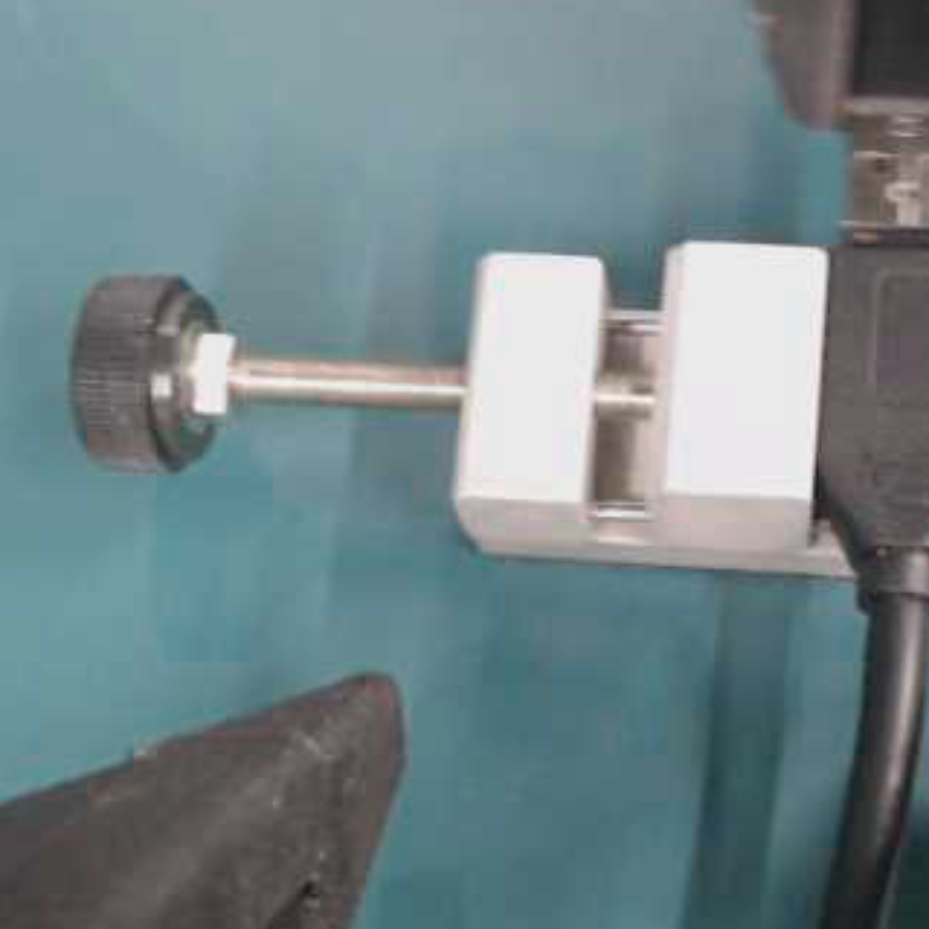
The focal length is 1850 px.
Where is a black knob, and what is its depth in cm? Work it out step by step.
Location: (137, 326)
Opposite edges: (136, 471), (147, 277)
Size in the image = sqrt((147 - 136)^2 + (471 - 277)^2) = 194 px
True size: about 1.9 cm
Distance from the camera = focal length * true size / size in the image = 1850 * 1.9 / 194 = 18.1 cm
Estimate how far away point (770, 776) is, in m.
0.180
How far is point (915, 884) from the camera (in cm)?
17.6
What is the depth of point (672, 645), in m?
0.185
